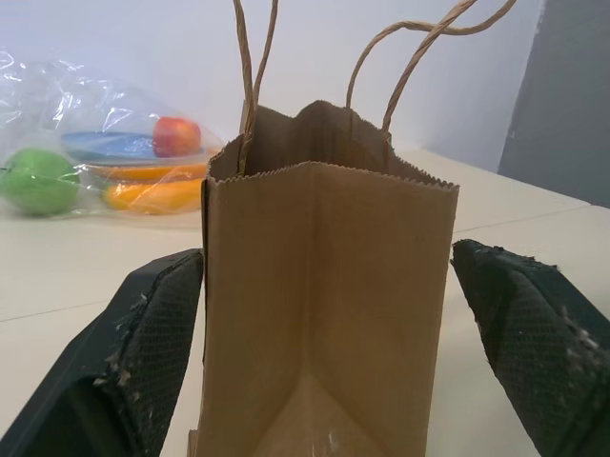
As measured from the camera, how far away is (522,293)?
7.2 cm

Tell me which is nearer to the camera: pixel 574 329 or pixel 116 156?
pixel 574 329

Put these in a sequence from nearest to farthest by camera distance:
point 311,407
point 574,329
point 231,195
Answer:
point 574,329 → point 231,195 → point 311,407

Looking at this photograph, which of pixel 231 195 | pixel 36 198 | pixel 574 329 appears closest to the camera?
pixel 574 329

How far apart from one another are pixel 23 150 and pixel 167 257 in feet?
1.445

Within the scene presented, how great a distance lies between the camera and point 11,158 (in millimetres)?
415

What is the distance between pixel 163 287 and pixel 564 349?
72 mm

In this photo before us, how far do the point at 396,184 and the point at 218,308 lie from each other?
0.224ft

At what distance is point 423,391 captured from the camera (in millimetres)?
124

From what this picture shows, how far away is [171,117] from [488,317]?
0.533 m

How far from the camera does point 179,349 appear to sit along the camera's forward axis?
0.261 ft

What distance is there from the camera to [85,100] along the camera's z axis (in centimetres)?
50.4

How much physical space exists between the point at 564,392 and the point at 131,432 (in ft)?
0.235

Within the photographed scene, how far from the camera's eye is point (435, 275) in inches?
4.40

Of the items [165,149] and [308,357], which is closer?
[308,357]

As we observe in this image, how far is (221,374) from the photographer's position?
115 millimetres

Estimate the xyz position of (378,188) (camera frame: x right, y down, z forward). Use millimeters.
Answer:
(24, -14, 126)

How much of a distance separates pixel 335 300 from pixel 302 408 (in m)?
0.056

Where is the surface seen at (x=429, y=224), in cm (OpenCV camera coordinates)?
(3.6, -0.2, 10.9)

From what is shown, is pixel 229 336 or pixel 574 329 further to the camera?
pixel 229 336

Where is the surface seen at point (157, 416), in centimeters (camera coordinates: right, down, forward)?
(-2.7, 3.4, 6.8)

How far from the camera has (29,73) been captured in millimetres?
480

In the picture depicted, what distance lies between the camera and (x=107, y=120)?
0.516m
